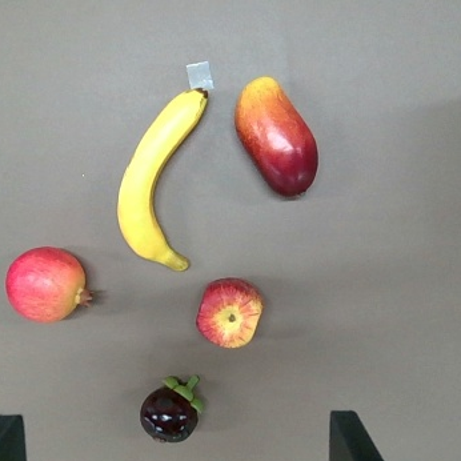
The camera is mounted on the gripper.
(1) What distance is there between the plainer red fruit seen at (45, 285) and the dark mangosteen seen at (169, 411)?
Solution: approximately 18.1 cm
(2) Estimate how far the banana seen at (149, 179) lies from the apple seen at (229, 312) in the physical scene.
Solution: approximately 15.4 cm
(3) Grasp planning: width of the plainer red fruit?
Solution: approximately 8.0 cm
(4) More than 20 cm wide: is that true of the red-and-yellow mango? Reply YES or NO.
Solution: NO
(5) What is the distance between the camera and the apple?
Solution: approximately 50.4 cm
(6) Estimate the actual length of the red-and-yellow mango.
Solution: approximately 11.4 cm
